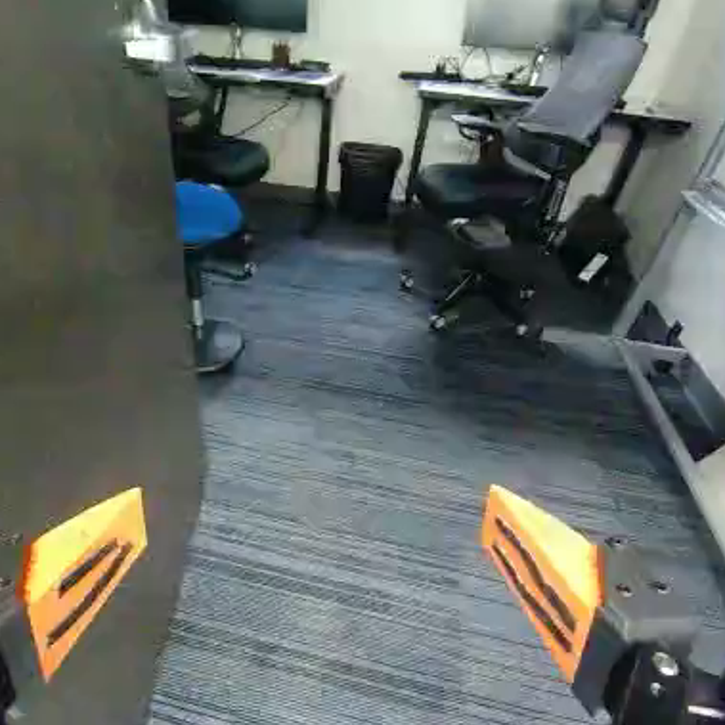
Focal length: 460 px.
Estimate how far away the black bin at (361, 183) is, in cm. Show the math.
Actual size ≈ 32.8 cm
Edges: (340, 181), (393, 186)
Size in pixels = √((393 - 340)² + (186 - 181)²) = 53 px
Distance = focal length · actual size / size in pixels = 460 · 32.8 / 53 = 284.7 cm
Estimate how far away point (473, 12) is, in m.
2.217
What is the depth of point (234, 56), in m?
2.648
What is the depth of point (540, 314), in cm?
211.8
